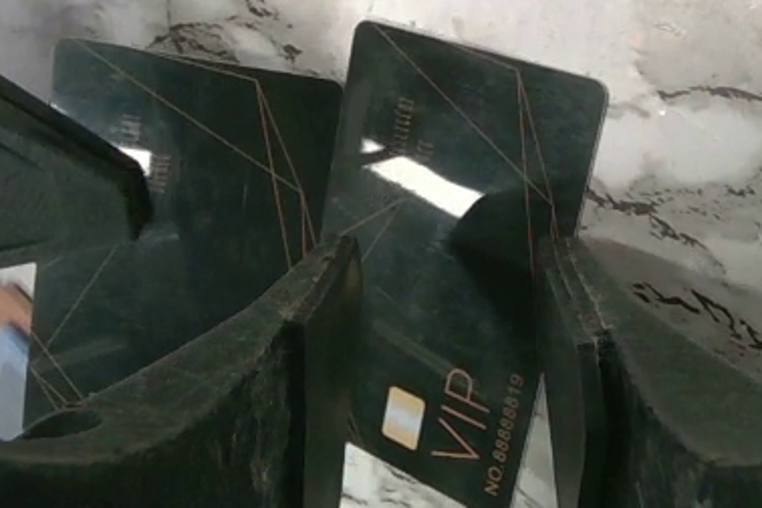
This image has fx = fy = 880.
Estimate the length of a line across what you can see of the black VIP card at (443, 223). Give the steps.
Real size ≈ 8.4 cm
Edges: (387, 460), (485, 54)
Size in the image = sqrt((485 - 387)^2 + (460 - 54)^2) = 418 px
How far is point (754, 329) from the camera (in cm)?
13.7
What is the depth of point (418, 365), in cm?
16.9
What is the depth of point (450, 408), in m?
0.166
